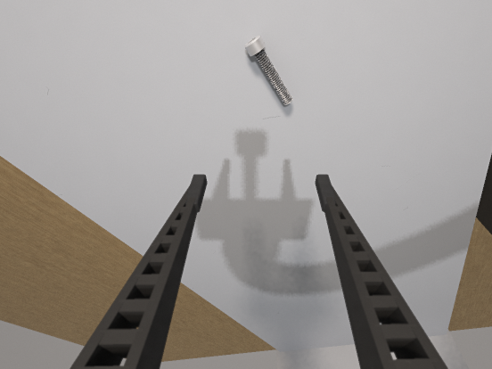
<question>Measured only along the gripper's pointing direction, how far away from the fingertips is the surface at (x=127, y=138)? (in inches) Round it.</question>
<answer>5 in.</answer>
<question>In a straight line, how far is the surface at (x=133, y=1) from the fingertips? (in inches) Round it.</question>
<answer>7 in.</answer>
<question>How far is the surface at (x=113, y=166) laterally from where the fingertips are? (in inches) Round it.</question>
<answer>Left 7 in.</answer>
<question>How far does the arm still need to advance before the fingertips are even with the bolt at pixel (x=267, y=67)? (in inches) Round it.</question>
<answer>4 in.</answer>
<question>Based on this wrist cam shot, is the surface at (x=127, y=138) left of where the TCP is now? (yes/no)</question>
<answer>Yes.</answer>
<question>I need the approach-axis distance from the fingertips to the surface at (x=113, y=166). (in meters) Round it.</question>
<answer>0.12 m.</answer>
